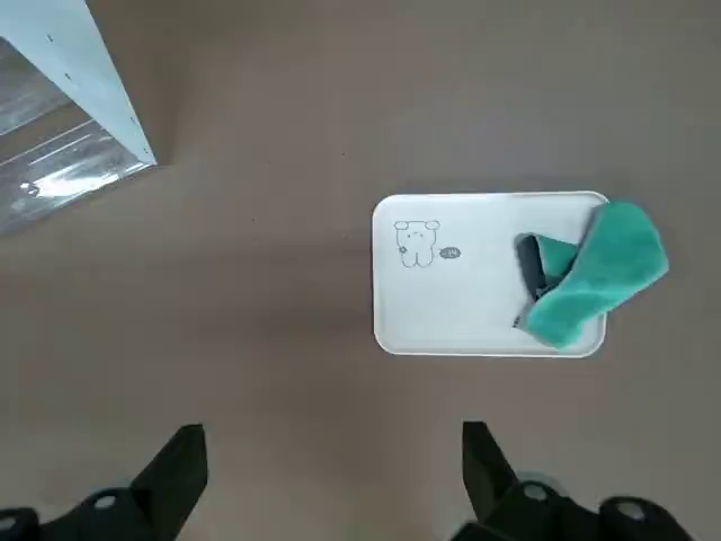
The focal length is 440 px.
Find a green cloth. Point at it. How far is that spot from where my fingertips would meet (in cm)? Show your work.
Where the fingertips would meet: pixel (338, 425), depth ~ 15.6 cm
Green cloth: pixel (575, 282), depth ~ 54.0 cm
Forward = object depth - fingertip depth = 54.0 - 15.6 = 38.4 cm
Right of the fingertips ~ 27.4 cm
Down from the fingertips ~ -4.2 cm
Straight-line distance = sqrt(forward**2 + right**2 + down**2) = sqrt(38.4**2 + 27.4**2 + (-4.2)**2) = 47.4 cm
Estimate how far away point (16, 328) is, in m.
0.685
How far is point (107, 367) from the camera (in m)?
0.679
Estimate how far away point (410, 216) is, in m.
0.583
